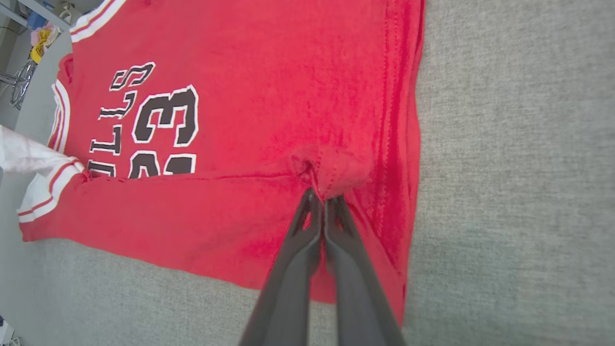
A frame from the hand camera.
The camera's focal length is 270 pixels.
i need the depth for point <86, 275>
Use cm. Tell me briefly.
Approximately 24.6 cm.
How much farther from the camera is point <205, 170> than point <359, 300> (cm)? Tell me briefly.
11.6 cm behind.
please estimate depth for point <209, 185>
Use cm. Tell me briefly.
About 16.8 cm from the camera.
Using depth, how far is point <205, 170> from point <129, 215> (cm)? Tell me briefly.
My estimate is 8.1 cm.
